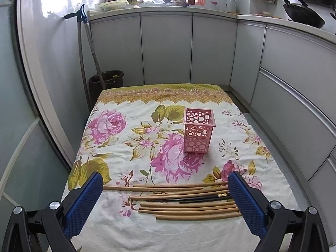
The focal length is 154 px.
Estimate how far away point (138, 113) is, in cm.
56.2
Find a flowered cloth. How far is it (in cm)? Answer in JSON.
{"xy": [106, 152], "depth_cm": 41.9}
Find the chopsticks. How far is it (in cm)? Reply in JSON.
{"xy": [186, 205], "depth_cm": 29.5}
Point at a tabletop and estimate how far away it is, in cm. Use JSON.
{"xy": [166, 247], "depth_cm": 22.6}
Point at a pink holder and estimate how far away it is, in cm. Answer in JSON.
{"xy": [197, 135], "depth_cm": 37.9}
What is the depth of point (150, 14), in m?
0.910
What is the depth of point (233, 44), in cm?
110.3
